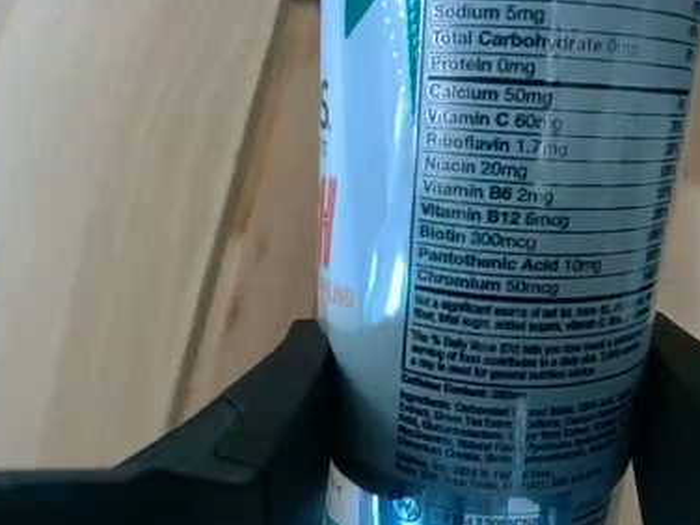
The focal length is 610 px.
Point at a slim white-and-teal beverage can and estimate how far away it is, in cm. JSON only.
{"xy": [514, 222], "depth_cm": 7.6}
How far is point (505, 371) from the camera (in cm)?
8.0
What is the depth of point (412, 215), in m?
0.079
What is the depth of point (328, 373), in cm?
8.5
